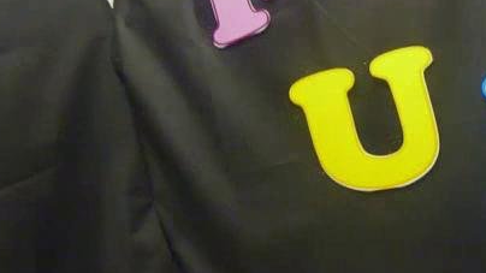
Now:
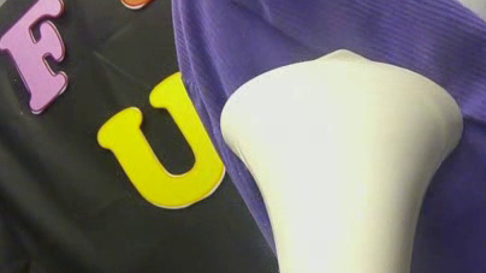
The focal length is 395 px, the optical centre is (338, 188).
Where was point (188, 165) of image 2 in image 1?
[391, 147]
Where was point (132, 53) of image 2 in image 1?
[360, 12]
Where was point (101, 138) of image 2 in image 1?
[294, 93]
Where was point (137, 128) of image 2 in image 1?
[344, 92]
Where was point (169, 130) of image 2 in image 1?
[381, 104]
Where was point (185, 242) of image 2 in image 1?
[356, 227]
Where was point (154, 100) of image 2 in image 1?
[375, 68]
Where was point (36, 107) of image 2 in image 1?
[221, 40]
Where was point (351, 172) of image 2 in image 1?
out of view
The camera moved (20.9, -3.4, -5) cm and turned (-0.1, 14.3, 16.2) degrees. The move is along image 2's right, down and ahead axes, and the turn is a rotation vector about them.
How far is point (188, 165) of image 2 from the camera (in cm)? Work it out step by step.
Same point in image 1: (391, 147)
Lens distortion: too large to triangulate
Depth ~ 80.6 cm
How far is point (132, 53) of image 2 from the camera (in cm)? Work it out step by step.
Same point in image 1: (360, 12)
Lens distortion: too large to triangulate
Depth ~ 73.2 cm
